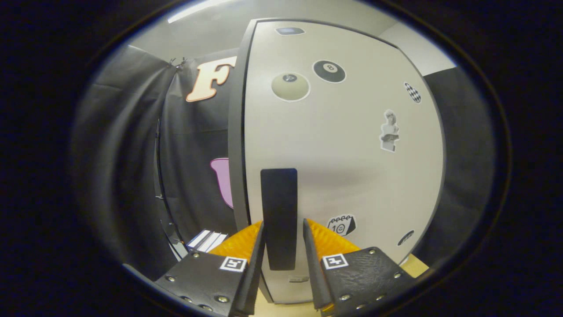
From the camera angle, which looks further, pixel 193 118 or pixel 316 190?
pixel 193 118

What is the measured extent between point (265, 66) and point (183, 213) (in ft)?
2.579

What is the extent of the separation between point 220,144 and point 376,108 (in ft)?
1.986

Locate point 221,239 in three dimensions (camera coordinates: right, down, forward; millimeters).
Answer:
(-241, 327, 441)

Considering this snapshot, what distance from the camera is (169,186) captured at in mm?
556

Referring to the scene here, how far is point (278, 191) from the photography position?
0.455ft

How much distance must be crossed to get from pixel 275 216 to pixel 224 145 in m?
0.549

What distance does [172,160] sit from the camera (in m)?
0.558

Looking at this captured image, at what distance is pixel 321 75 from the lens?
0.472 feet

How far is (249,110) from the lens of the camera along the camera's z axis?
5.58 inches

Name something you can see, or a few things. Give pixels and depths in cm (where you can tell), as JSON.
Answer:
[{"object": "shut cabinet door", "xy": [352, 176], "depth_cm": 15.1}, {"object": "textured plate", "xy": [200, 277]}, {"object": "handle", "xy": [279, 207], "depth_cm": 13.8}]

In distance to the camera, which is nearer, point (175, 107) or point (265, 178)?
point (265, 178)

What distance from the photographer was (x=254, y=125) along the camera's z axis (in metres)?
0.143

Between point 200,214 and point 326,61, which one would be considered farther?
point 200,214

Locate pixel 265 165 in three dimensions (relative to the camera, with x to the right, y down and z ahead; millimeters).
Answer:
(-19, 1, 143)

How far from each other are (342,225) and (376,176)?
8.1 cm

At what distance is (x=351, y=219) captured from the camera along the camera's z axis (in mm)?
153

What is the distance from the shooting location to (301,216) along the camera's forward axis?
147 millimetres
